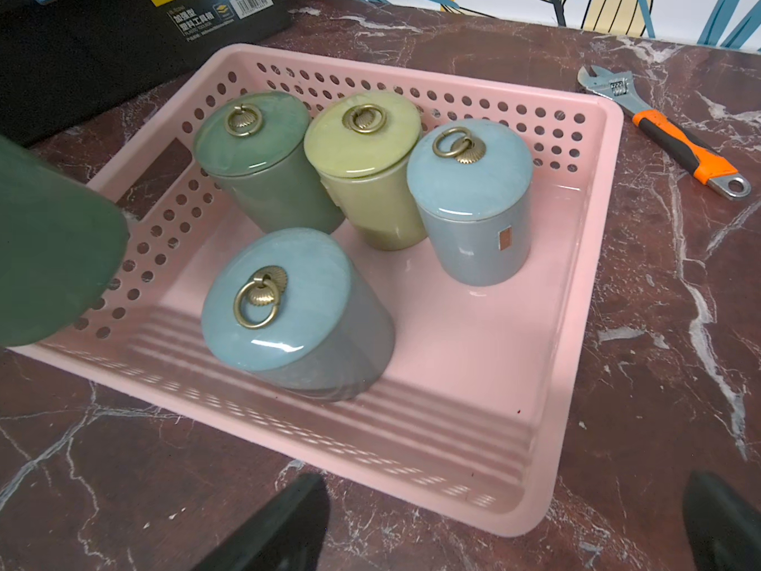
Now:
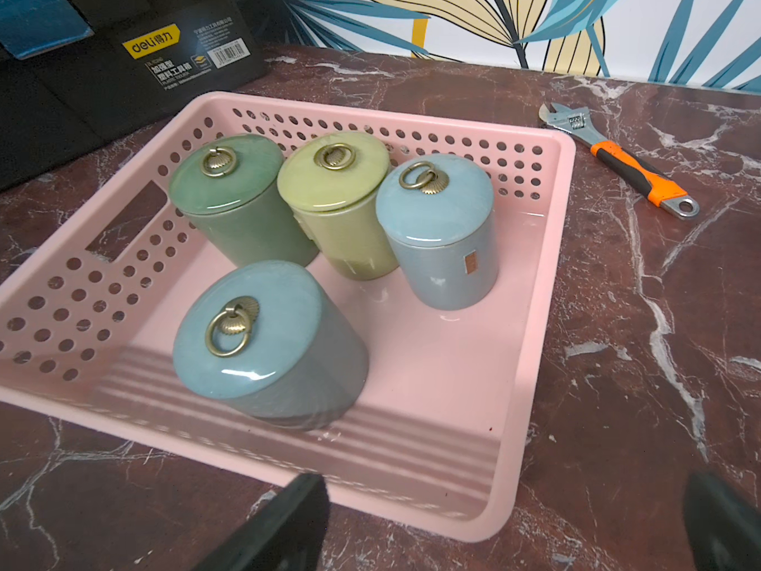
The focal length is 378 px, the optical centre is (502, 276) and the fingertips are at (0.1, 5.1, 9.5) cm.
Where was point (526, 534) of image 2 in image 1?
[552, 520]
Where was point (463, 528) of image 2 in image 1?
[494, 520]
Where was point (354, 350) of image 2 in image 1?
[381, 324]
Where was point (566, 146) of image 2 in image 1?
[612, 115]
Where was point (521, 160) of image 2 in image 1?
[560, 128]
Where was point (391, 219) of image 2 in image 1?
[424, 189]
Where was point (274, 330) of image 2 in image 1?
[302, 303]
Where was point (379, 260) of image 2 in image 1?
[407, 229]
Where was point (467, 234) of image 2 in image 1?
[504, 209]
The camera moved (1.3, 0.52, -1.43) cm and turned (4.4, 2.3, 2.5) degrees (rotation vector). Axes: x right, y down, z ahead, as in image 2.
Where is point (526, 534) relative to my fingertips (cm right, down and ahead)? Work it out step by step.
In image 1: (552, 520)
Lens distortion: small
Without the rotation = (552, 520) rotated by (-4.4, -2.3, -2.5) degrees = (551, 560)
Parallax in y = 560 − 534 = 26 px
Pixels from centre = 560 − 276 = 284 px
Depth = (focal length × move down − pixels from centre × move ahead) ÷ parallax = (378 × 0.52 − 284 × (-1.43)) ÷ 26 = (196.56 − (-406.12)) ÷ 26 = 602.68 ÷ 26 = 23.2 cm
Right of the camera ≈ 1.5 cm
Down from the camera ≈ 14.9 cm
Offset = (right, down, depth) − fingertips = (1.5, 14.9, 23.2) − (0.1, 5.1, 9.5) = (1.4, 9.8, 13.7) cm
Is that point where the fingertips would close? no
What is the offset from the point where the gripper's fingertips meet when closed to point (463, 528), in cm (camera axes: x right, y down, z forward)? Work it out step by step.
In image 1: (494, 520)
Lens distortion: small
Without the rotation = (494, 520) rotated by (-4.4, -2.3, -2.5) degrees = (490, 564)
Parallax in y = 564 − 528 = 36 px
Pixels from centre = 564 − 276 = 288 px
Depth = (focal length × move down − pixels from centre × move ahead) ÷ parallax = (378 × 0.52 − 288 × (-1.43)) ÷ 36 = (196.56 − (-411.84)) ÷ 36 = 608.4 ÷ 36 = 16.9 cm
Right of the camera ≈ -1.8 cm
Down from the camera ≈ 10.5 cm
Offset = (right, down, depth) − fingertips = (-1.8, 10.5, 16.9) − (0.1, 5.1, 9.5) = (-1.9, 5.4, 7.4) cm
Is that point where the fingertips would close? no
